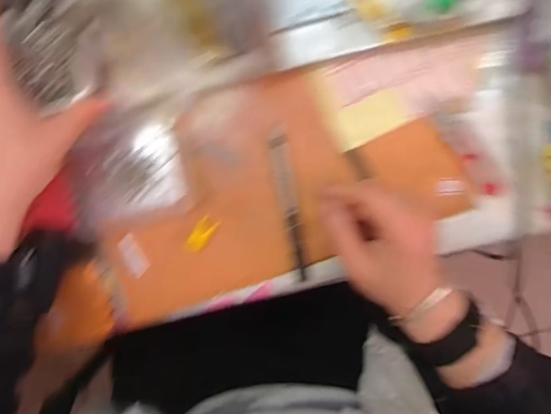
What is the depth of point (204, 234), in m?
0.412
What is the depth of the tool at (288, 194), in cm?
41.6
